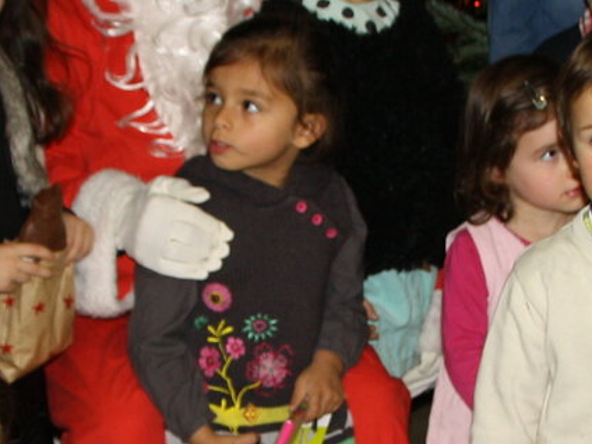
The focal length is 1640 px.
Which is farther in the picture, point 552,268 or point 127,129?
point 127,129

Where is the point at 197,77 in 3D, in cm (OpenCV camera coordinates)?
(-18, -26, 302)

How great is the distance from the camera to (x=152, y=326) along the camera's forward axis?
267 cm

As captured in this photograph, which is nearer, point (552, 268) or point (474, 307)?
point (552, 268)

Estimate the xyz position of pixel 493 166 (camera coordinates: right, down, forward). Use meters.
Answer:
(0.31, -0.09, 2.63)

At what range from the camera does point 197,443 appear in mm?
2657

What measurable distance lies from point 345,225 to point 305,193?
95 millimetres

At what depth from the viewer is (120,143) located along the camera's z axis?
302 centimetres

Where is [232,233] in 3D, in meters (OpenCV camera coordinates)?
(-0.10, 0.02, 2.66)

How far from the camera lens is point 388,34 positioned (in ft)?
9.80

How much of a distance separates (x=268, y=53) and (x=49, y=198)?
0.43 m

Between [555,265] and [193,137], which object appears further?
[193,137]

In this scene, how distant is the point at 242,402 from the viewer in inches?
106

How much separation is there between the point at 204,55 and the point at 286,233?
49cm

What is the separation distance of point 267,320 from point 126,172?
0.44 m

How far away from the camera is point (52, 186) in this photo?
275 cm

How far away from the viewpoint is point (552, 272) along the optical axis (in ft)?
7.19

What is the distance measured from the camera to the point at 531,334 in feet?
7.22

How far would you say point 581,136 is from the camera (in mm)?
2148

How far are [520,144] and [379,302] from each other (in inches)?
19.5

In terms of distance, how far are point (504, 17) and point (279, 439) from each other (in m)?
1.00
